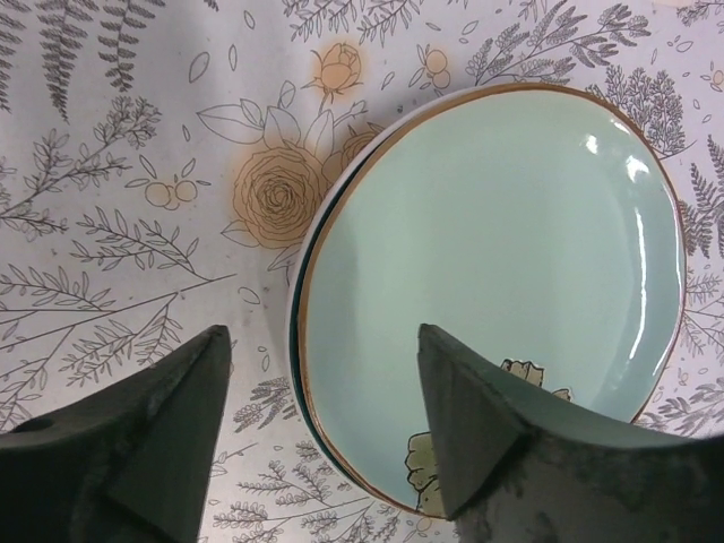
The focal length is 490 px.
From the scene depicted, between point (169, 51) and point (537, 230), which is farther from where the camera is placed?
point (537, 230)

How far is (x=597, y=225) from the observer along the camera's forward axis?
0.26 meters

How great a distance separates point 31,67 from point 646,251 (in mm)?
281

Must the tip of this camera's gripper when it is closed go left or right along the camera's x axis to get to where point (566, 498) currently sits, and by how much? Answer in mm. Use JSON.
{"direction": "right", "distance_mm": 37}

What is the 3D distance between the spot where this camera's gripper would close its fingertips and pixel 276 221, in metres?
0.07

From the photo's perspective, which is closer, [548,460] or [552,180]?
[548,460]

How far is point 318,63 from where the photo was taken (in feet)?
0.64

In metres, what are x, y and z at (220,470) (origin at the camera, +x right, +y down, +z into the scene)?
(-0.064, 0.090, 0.215)

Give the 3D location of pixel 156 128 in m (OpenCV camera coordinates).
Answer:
(-0.076, -0.053, 0.176)

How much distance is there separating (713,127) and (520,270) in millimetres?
145

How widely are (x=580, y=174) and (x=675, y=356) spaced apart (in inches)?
6.18

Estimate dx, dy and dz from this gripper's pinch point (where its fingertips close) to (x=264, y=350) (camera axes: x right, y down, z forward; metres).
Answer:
(-0.031, 0.014, 0.062)

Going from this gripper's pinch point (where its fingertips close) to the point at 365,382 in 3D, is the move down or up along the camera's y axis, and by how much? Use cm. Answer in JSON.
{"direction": "down", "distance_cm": 3.2}

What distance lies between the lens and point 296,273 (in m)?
0.18

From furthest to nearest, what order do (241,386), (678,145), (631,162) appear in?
1. (678,145)
2. (631,162)
3. (241,386)

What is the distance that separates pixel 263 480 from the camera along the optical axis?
0.22 metres

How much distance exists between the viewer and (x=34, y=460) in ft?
0.16

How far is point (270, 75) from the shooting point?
0.19 meters

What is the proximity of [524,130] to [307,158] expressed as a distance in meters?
0.10

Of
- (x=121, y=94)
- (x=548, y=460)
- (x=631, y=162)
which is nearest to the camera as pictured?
(x=548, y=460)

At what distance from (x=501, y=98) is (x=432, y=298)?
93mm

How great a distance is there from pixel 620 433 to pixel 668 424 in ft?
1.04

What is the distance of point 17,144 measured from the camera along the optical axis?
0.525ft

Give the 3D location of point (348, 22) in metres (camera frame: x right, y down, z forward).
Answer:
(-0.006, -0.100, 0.196)

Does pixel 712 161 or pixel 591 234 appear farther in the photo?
pixel 712 161

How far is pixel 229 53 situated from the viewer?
0.18 meters

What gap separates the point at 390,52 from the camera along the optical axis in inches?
8.08
